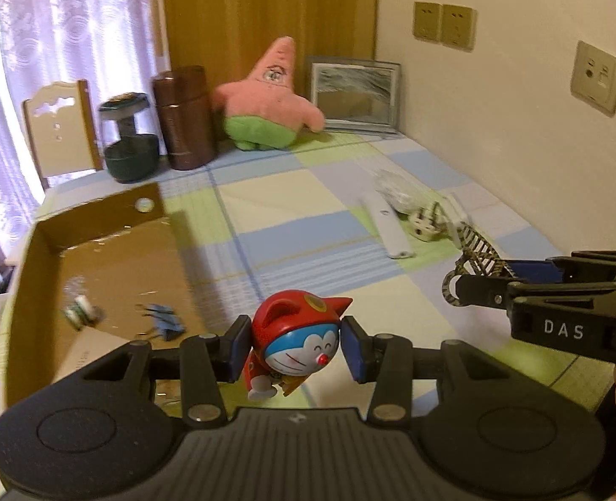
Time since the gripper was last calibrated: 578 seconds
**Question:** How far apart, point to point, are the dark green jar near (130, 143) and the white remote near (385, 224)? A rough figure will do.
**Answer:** 19 inches

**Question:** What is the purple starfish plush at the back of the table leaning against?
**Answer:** The starfish plush is pink and green, not purple.

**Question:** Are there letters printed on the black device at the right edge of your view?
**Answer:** Yes, the letters "DAS" are printed on it.

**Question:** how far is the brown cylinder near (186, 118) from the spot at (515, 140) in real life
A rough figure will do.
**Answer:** 23 inches

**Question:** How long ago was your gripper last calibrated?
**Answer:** My gripper was last calibrated 578 seconds ago.

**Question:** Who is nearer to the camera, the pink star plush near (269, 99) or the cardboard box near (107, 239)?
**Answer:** the cardboard box

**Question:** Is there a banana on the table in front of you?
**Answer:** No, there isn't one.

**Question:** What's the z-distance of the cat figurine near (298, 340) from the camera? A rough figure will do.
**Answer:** 5 inches

